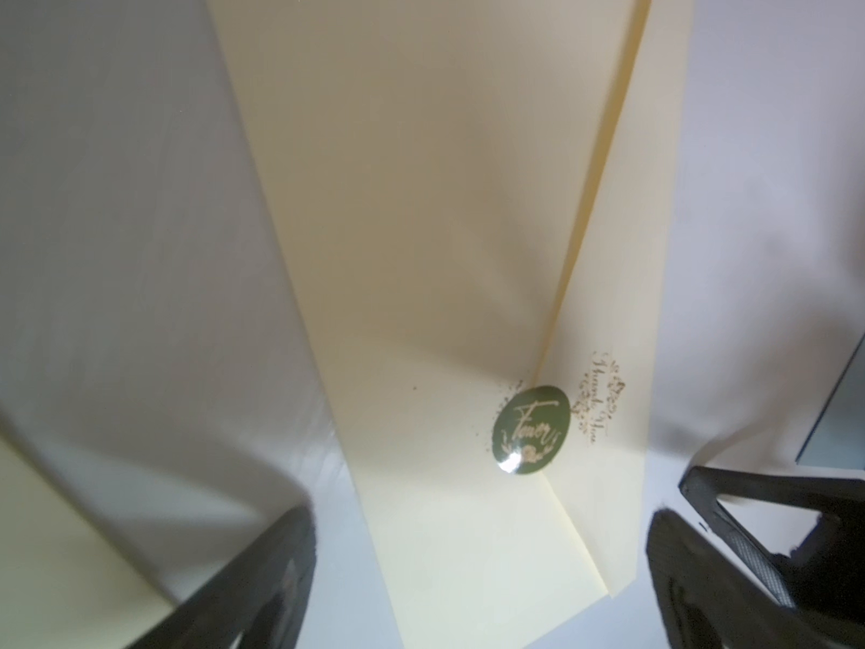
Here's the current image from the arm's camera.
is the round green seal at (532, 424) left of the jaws no
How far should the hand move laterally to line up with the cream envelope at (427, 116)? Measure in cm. Estimate: 1 cm to the left.
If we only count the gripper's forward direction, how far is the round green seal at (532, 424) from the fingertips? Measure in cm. Around 3 cm forward.
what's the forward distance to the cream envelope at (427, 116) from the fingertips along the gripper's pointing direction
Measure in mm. 24 mm in the pointing direction.
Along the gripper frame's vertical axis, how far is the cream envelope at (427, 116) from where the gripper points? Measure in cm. The gripper should go 9 cm up.
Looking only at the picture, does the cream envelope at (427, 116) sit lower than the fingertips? No.
